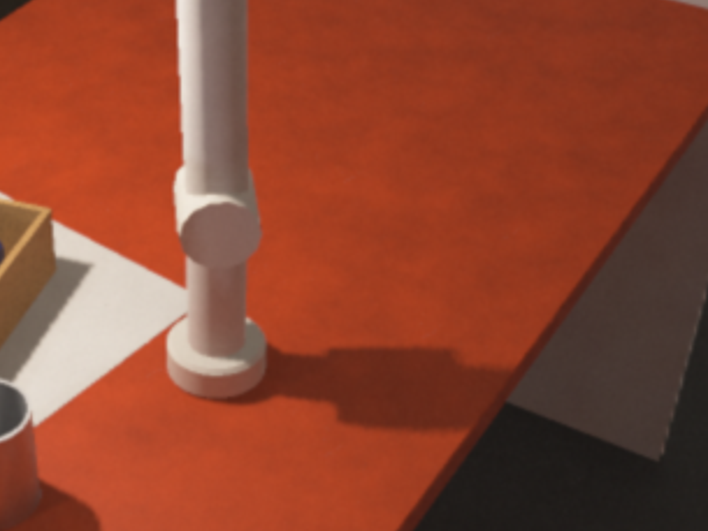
Operator: Length of the straight line joining the spot at pixel (3, 344) and the spot at pixel (221, 110) (metres)?
Robot: Measured in 3D, the distance from the spot at pixel (3, 344) to the spot at pixel (221, 110) is 0.36 m.
Operator: How far into the scene is the spot at pixel (646, 323), counting from the camera (metres)?
Robot: The camera is separated from the spot at pixel (646, 323) by 2.26 m.
Operator: What's the depth of the spot at pixel (17, 369) in this frame (metres)?
Robot: The depth at the spot at pixel (17, 369) is 1.33 m.
Operator: What distance is the spot at pixel (121, 19) from the camera at (metres)?
Robot: From the lens, the spot at pixel (121, 19) is about 1.87 m away.
Operator: Compare the spot at pixel (10, 172) with the spot at pixel (179, 360): which one is closer to the camera?
Robot: Checking the spot at pixel (10, 172) against the spot at pixel (179, 360), the one with less depth is the spot at pixel (179, 360).
Operator: distance from camera to the spot at pixel (3, 344) (metres)?
Robot: The picture puts the spot at pixel (3, 344) at a depth of 1.35 m.
